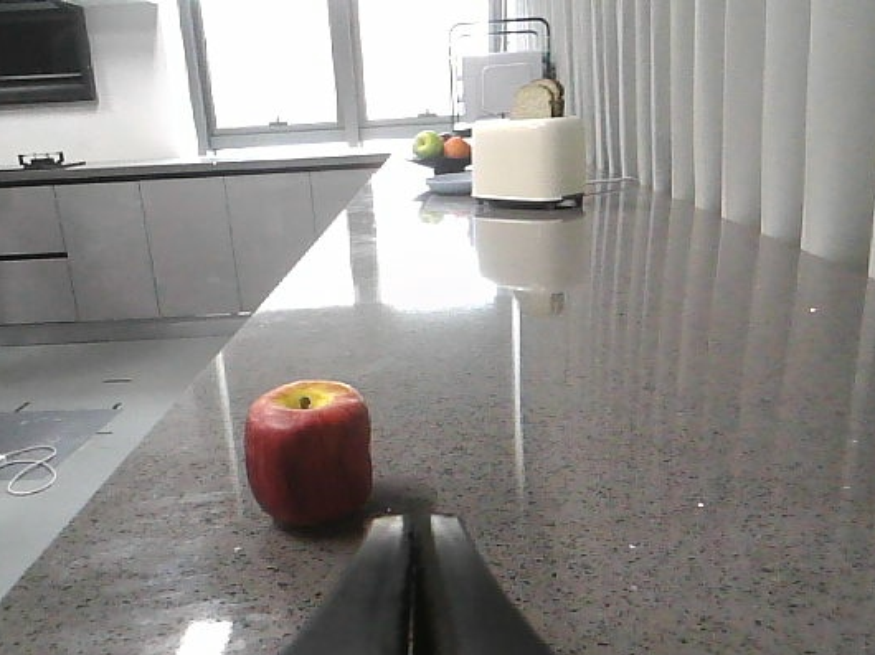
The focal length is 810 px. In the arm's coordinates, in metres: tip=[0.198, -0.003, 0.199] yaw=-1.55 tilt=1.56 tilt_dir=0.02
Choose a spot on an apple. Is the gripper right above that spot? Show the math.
Apple: pixel (307, 452)
Going straight down, the gripper lands: below the image
Gap right in the image ≈ -0.057 m
Gap up in the image ≈ 0.258 m
Image right, in the arm's axes = (cos(yaw), sin(yaw)) = (cos(-1.55), sin(-1.55)) = (0.021, -1.000)
Image up, in the arm's axes = (-sin(yaw), cos(yaw)) = (1.000, 0.021)
Move = gap right · image right + gap up · image up = -0.057 · (0.021, -1.000) + 0.258 · (1.000, 0.021) = (0.257, 0.062) m
Goal = tip + move = (0.198, -0.003) + (0.257, 0.062) = (0.455, 0.059) m
Distance to move = √(0.257² + 0.062²) = 0.264 m
Lined up (within 0.02 m)? 0.264 ≥ 0.02, so no
